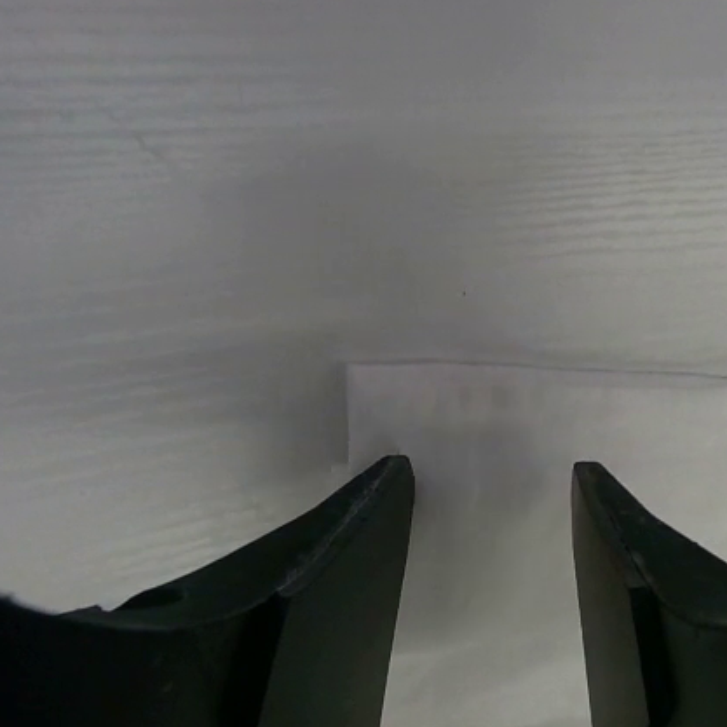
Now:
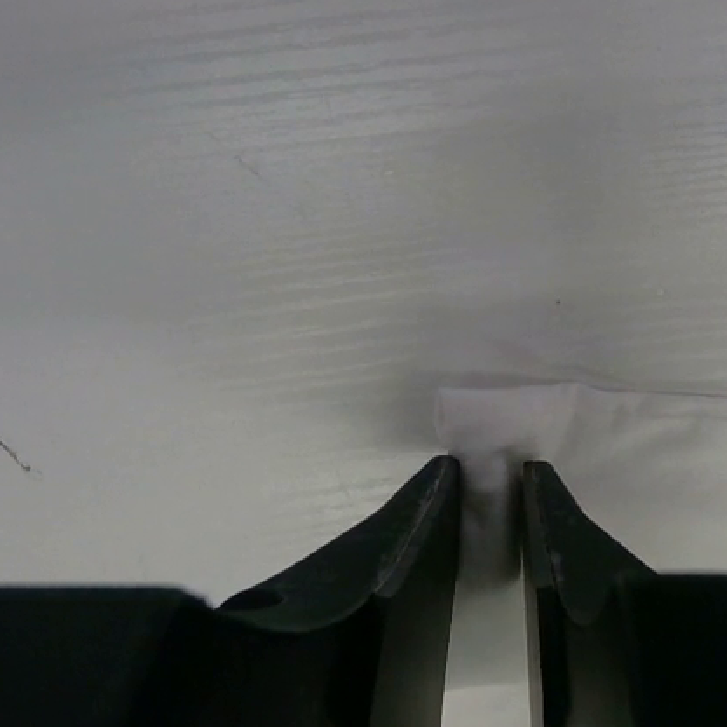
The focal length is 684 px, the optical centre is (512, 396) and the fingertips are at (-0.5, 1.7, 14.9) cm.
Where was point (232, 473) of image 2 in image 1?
[119, 480]
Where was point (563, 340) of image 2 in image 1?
[469, 324]
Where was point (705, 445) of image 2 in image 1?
[604, 414]
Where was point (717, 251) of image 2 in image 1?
[602, 247]
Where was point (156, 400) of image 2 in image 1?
[31, 401]
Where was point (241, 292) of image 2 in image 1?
[136, 280]
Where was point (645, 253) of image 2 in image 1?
[541, 248]
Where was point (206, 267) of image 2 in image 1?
[97, 253]
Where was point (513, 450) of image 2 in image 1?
[424, 427]
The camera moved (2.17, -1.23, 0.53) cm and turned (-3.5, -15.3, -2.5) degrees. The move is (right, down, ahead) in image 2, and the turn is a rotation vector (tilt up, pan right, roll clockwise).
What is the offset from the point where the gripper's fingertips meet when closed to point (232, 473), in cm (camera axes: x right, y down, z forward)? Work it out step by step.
Same point in image 1: (119, 480)
Lens distortion: small
Without the rotation = (119, 480) rotated by (3.5, 15.3, 2.5) degrees = (333, 420)
Parallax in x = 333 − 232 = 101 px
Pixels from centre = 333 − 512 = -179 px
Depth = (focal length × move right − pixels from centre × move ahead) / parallax = (684 × 2.17 − (-179) × 0.53) / 101 = (1484.28 − (-94.87)) / 101 = 1579.15 / 101 = 15.6 cm
Right of the camera = (x − centre x) × depth / focal length = (232 − 512) × 15.6 / 684 = -6.4 cm
Down from the camera = (y − centre y) × depth / focal length = (473 − 396) × 15.6 / 684 = 1.8 cm
Offset = (right, down, depth) − fingertips = (-6.4, 1.8, 15.6) − (-0.5, 1.7, 14.9) = (-5.9, 0.1, 0.7) cm
Would closing now pinch that exact spot? no
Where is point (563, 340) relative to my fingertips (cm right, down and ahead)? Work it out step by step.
Same point in image 1: (469, 324)
Lens distortion: small
Without the rotation = (469, 324) rotated by (3.5, 15.3, 2.5) degrees = (658, 282)
Parallax in x = 658 − 563 = 95 px
Pixels from centre = 658 − 512 = 146 px
Depth = (focal length × move right − pixels from centre × move ahead) / parallax = (684 × 2.17 − 146 × 0.53) / 95 = (1484.28 − 77.38) / 95 = 1406.9 / 95 = 14.8 cm
Right of the camera = (x − centre x) × depth / focal length = (563 − 512) × 14.8 / 684 = 1.1 cm
Down from the camera = (y − centre y) × depth / focal length = (340 − 396) × 14.8 / 684 = -1.2 cm
Offset = (right, down, depth) − fingertips = (1.1, -1.2, 14.8) − (-0.5, 1.7, 14.9) = (1.6, -2.9, -0.1) cm
Would closing now pinch that exact spot? no
